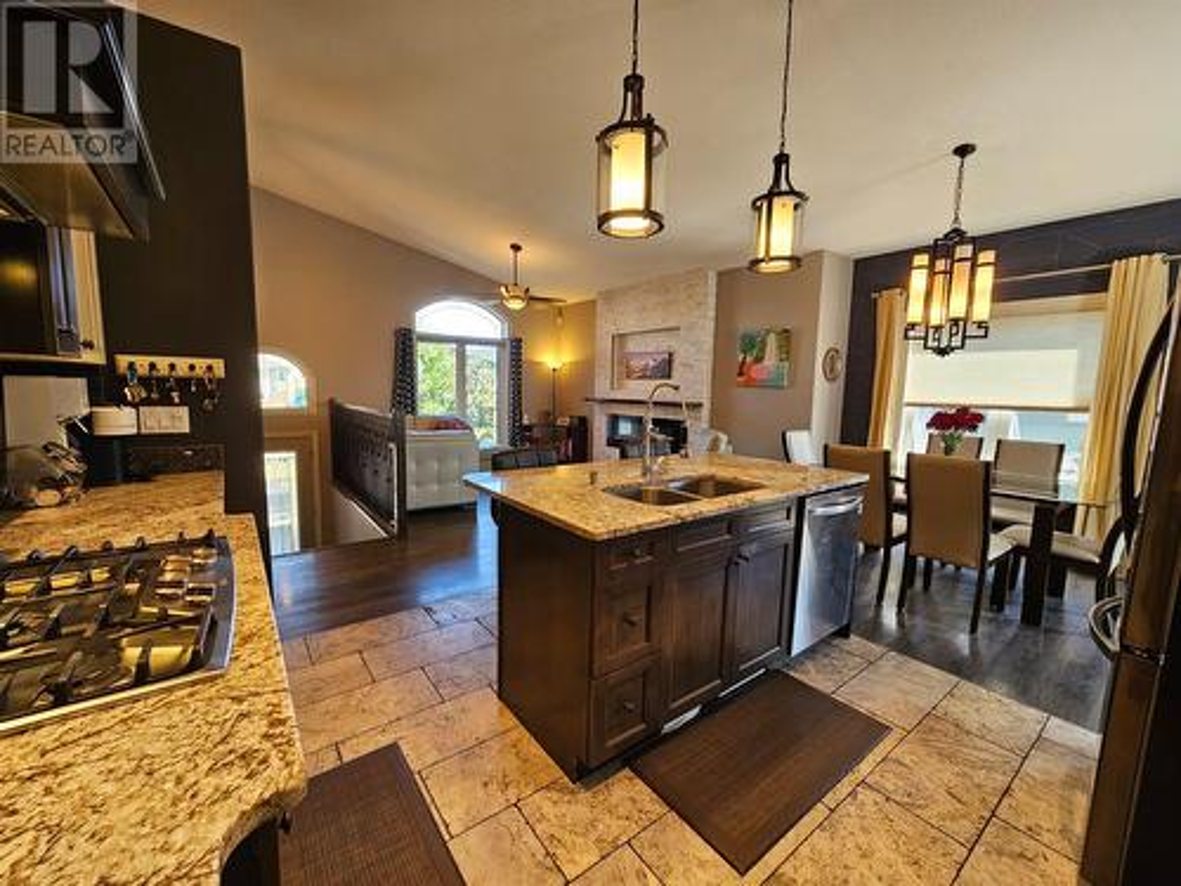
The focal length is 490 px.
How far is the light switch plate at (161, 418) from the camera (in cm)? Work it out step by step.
Endpoints: (137, 419), (190, 419)
Physical span ≈ 22.1 cm
Apparent span = 190 − 137 = 53 px
Depth = focal length × physical span / apparent span = 490 × 22.1 / 53 = 204.3 cm
